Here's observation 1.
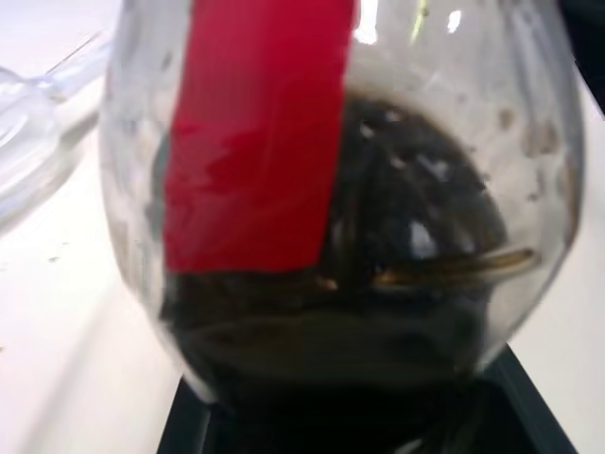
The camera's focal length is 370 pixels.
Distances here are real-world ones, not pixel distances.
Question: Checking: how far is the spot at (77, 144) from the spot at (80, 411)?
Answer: The distance is about 17.2 centimeters.

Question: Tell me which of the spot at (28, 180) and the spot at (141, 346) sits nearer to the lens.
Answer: Closer: the spot at (141, 346)

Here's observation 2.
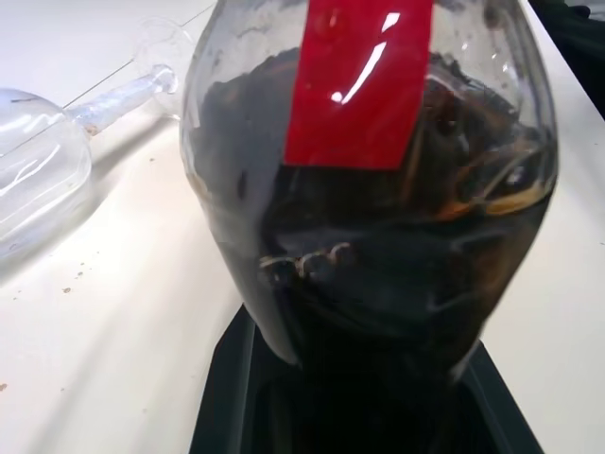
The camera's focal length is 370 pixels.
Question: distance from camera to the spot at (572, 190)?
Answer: Approximately 20.7 centimeters.

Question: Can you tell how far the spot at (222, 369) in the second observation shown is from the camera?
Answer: It's roughly 6.4 centimeters from the lens.

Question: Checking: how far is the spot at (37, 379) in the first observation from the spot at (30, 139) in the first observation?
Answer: Around 12.8 centimeters.

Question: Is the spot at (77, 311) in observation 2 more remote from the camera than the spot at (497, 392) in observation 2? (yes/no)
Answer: yes

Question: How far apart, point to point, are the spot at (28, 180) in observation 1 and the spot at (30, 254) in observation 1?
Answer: Around 5.0 centimeters.

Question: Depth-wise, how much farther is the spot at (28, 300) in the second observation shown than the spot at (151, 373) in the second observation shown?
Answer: The spot at (28, 300) in the second observation shown is 2.7 centimeters farther back.

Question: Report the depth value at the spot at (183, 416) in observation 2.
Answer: Approximately 13.2 centimeters.

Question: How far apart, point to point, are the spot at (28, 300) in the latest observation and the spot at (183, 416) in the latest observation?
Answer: Estimated: 9.9 centimeters.

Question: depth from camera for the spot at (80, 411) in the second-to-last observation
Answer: I'd say 13.1 centimeters.

